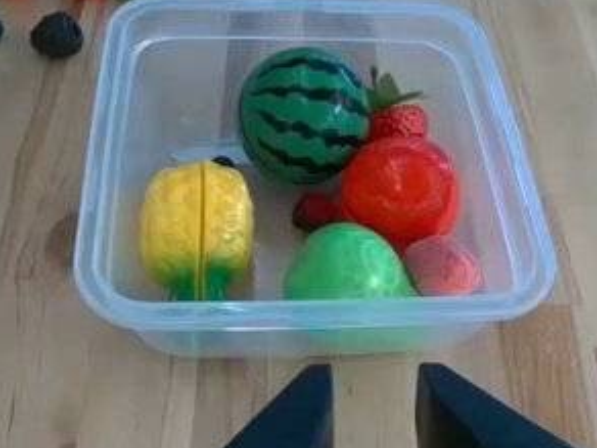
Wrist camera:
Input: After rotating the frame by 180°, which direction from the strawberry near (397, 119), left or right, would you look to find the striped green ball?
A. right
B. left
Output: A
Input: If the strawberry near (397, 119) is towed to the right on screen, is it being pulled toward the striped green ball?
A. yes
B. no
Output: B
